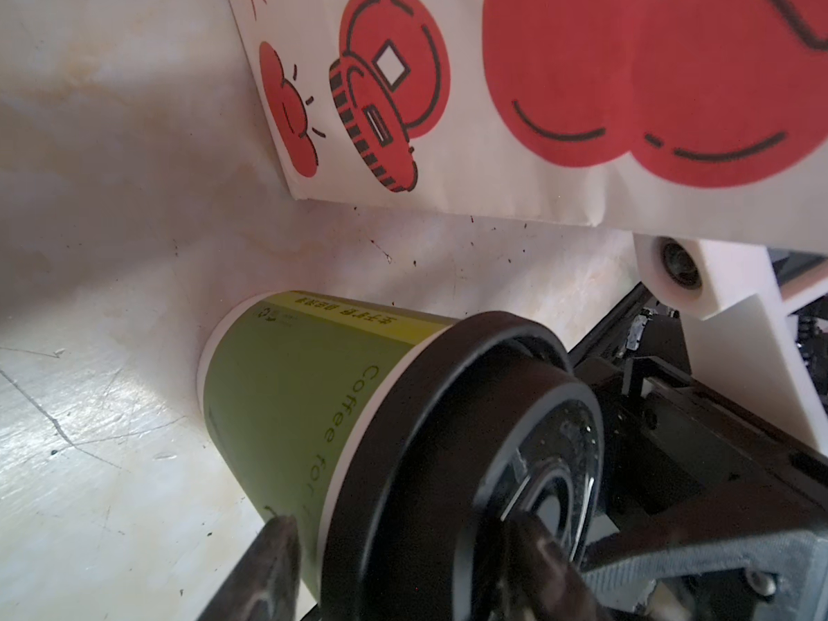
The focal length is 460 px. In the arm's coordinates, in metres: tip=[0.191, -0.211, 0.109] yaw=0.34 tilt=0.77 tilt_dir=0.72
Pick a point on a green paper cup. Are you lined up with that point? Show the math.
Green paper cup: at (303, 359)
Going straight down, the gripper lands at: (392, 549)
Gap right in the picture ~ 0.008 m, after correcting for the viewing angle (in raw pixels, the point is left of the landing spot)
Gap up in the picture ~ 0.025 m
Picture right, in the arm's axes = (cos(yaw), sin(yaw)) = (cos(0.34), sin(0.34)) = (0.943, 0.333)
Picture up, in the arm's axes = (-sin(yaw), cos(yaw)) = (-0.333, 0.943)
Move = gap right * picture right + gap up * picture up = 0.008 * (0.943, 0.333) + 0.025 * (-0.333, 0.943) = (-0.001, 0.026) m
New position = tip + move = (0.191, -0.211) + (-0.001, 0.026) = (0.190, -0.185) m
Length of the move = sqrt((-0.001)**2 + 0.026**2) = 0.026 m
Lined up (within 0.02 m)? 0.026 >= 0.02, so no
